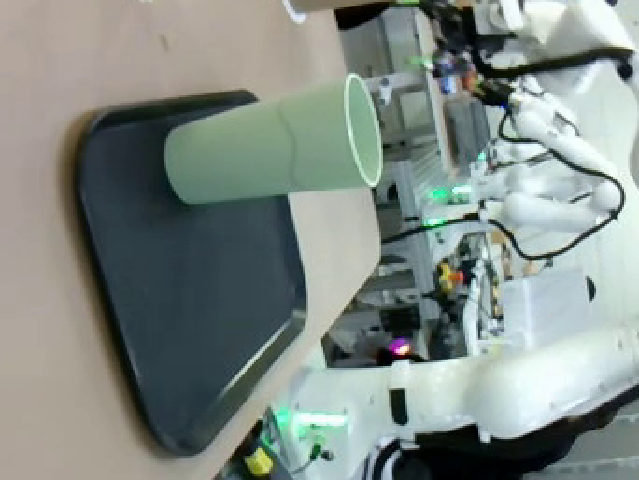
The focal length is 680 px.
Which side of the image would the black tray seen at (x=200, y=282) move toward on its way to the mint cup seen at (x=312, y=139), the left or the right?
right
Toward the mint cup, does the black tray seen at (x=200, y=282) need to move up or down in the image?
up
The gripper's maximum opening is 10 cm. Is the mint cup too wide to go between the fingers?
no
